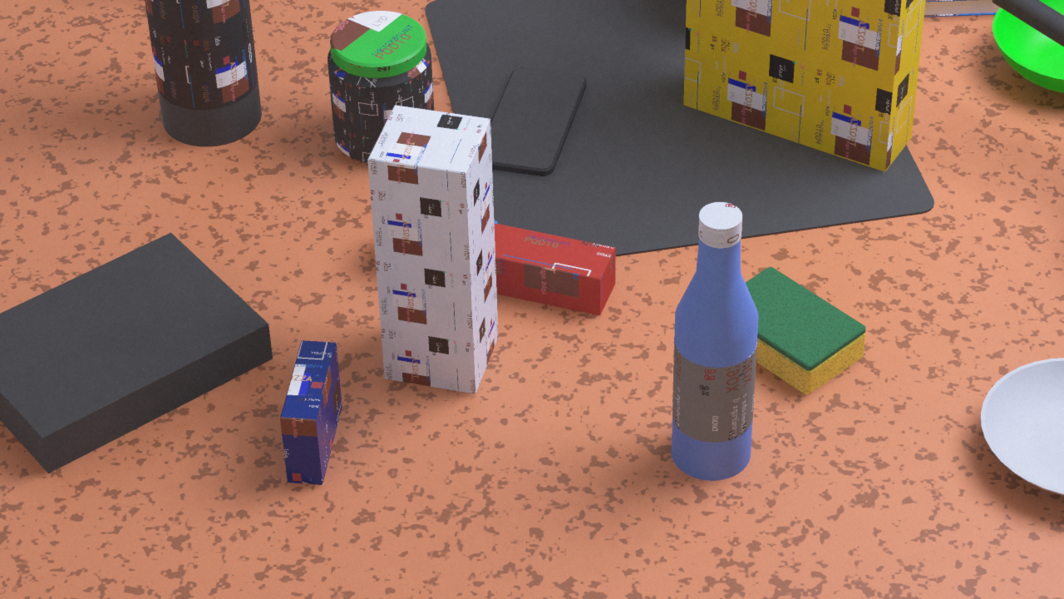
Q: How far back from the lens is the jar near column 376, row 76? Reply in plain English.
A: Around 6.9 feet.
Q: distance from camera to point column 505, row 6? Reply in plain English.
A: About 7.7 feet from the camera.
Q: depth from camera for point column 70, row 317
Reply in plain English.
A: Point column 70, row 317 sits about 6.4 feet away.
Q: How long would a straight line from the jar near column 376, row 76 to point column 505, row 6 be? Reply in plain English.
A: 0.9 feet
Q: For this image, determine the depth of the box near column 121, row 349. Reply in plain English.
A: Roughly 6.3 feet from the viewpoint.
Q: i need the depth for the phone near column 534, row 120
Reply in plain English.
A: Roughly 7.2 feet from the viewpoint.
